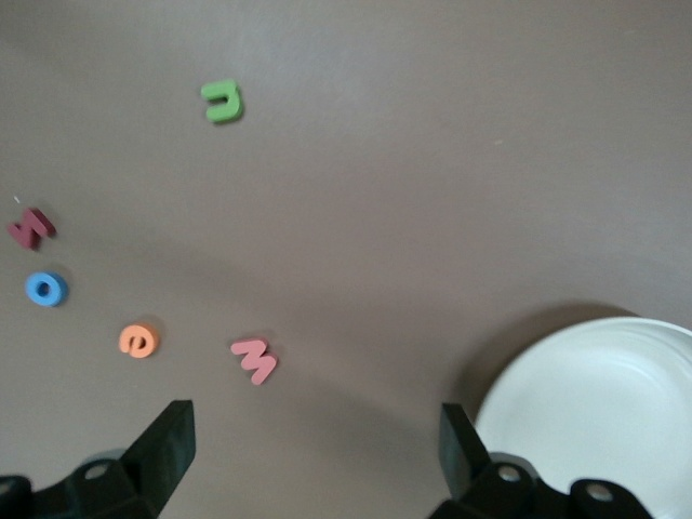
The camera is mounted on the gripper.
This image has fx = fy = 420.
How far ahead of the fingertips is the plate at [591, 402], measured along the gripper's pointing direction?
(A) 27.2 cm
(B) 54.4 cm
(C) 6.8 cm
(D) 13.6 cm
(D) 13.6 cm
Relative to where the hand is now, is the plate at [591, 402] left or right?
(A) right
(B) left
(A) right
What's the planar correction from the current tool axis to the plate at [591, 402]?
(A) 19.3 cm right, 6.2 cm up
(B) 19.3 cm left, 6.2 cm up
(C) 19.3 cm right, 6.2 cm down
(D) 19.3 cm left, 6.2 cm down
(C) 19.3 cm right, 6.2 cm down
